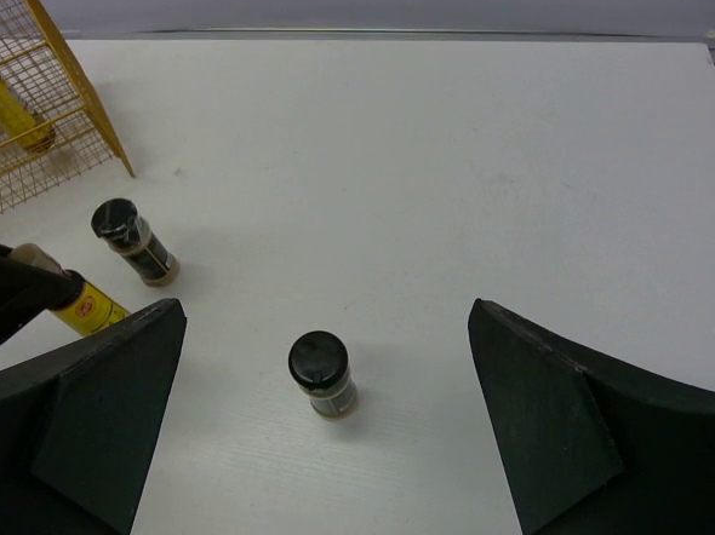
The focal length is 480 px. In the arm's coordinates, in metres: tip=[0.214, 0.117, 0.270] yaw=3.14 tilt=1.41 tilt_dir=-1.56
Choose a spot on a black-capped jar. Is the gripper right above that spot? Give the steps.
Black-capped jar: pixel (320, 370)
Spot straight below the gripper: (369, 448)
Gap right in the image ≈ -0.026 m
Gap up in the image ≈ 0.034 m
Image right, in the arm's axes = (cos(yaw), sin(yaw)) = (cos(3.14), sin(3.14)) = (-1.000, 0.002)
Image up, in the arm's axes = (-sin(yaw), cos(yaw)) = (-0.002, -1.000)
Move = gap right · image right + gap up · image up = -0.026 · (-1.000, 0.002) + 0.034 · (-0.002, -1.000) = (0.026, -0.034) m
New position = tip + move = (0.214, 0.117) + (0.026, -0.034) = (0.240, 0.083) m
Distance to move = √(0.026² + (-0.034)²) = 0.043 m
Lined up (within 0.02 m)? 0.043 ≥ 0.02, so no
